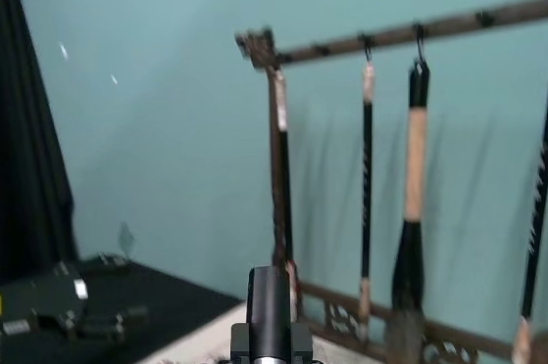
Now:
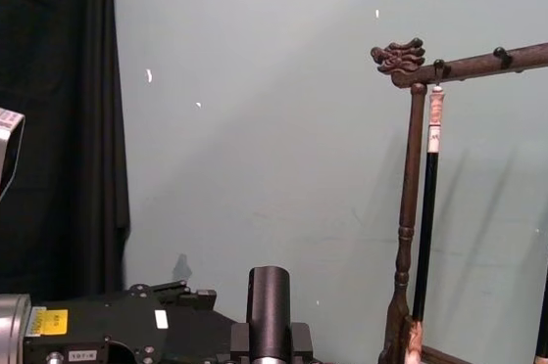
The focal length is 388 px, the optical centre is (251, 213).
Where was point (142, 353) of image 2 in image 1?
[65, 319]
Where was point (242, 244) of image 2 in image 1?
[172, 208]
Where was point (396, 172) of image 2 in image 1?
hidden
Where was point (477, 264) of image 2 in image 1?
[349, 209]
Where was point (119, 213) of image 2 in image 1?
[60, 190]
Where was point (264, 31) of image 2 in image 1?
out of view
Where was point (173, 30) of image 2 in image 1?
out of view
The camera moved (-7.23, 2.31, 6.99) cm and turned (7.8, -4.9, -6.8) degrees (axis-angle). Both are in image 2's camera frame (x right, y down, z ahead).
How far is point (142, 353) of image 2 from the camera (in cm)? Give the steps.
Match in image 1: (65, 319)
Lens distortion: small
Without the rotation = (65, 319) rotated by (-7.8, 4.9, 6.8) degrees = (83, 351)
Parallax in x = 83 − 142 = -59 px
Pixels from centre = 83 − 251 = -168 px
Depth = (focal length × move right − pixels from centre × move ahead) ÷ parallax = (388 × (-7.23) − (-168) × 6.99) ÷ (-59) = (-2805.24 − (-1174.32)) ÷ (-59) = -1630.92 ÷ (-59) = 27.6 cm
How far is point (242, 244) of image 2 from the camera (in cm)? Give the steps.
Match in image 1: (172, 208)
Lens distortion: small
Without the rotation = (172, 208) rotated by (-7.8, 4.9, 6.8) degrees = (204, 253)
Parallax in x = 204 − 242 = -38 px
Pixels from centre = 204 − 251 = -47 px
Depth = (focal length × move right − pixels from centre × move ahead) ÷ parallax = (388 × (-7.23) − (-47) × 6.99) ÷ (-38) = (-2805.24 − (-328.53)) ÷ (-38) = -2476.71 ÷ (-38) = 65.2 cm
